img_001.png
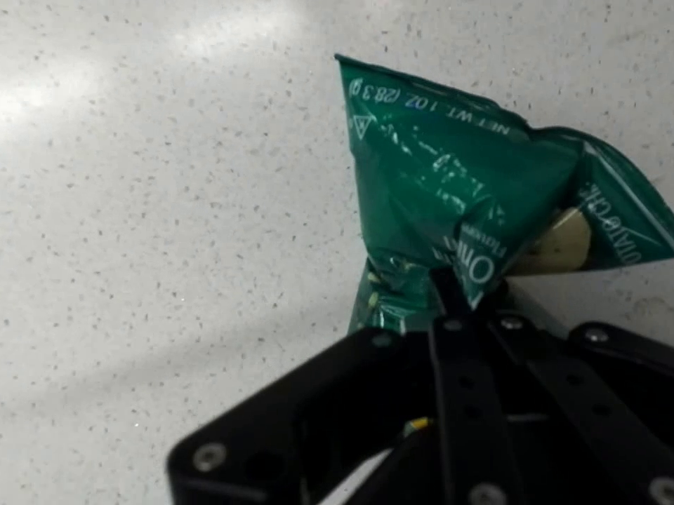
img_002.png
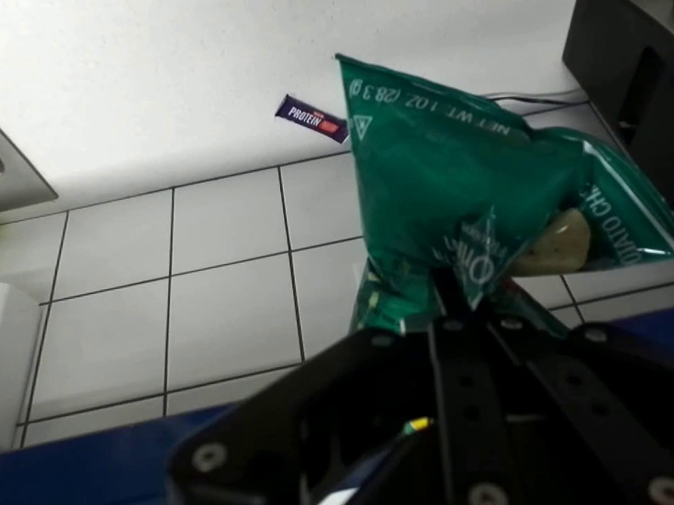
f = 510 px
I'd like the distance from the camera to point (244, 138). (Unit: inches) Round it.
Roughly 36 inches from the viewpoint.

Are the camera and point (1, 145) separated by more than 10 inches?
yes

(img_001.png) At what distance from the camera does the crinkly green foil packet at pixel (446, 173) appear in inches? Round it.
Depth: 6 inches.

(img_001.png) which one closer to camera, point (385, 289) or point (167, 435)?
Point (385, 289) is nearer.

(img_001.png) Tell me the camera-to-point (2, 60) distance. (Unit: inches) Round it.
Close to 10 inches.

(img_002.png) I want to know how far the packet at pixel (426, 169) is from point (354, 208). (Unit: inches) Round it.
About 30 inches apart.

